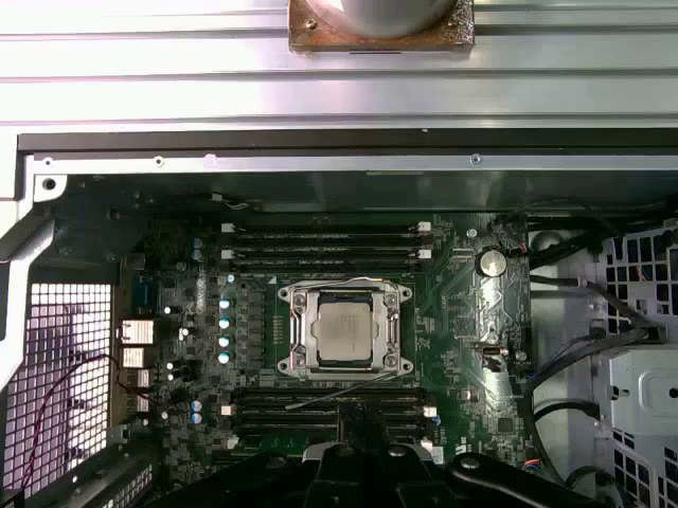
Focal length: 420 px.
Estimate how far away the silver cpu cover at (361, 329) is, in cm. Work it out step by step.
Real size ≈ 8.2 cm
Edges: (291, 330), (400, 329)
Size in the image = √((400 - 291)² + (330 - 329)²) = 109 px
Distance from the camera = focal length · real size / size in the image = 420 · 8.2 / 109 = 31.6 cm
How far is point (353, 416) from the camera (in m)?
0.148
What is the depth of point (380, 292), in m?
0.317
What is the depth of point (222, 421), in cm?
31.2
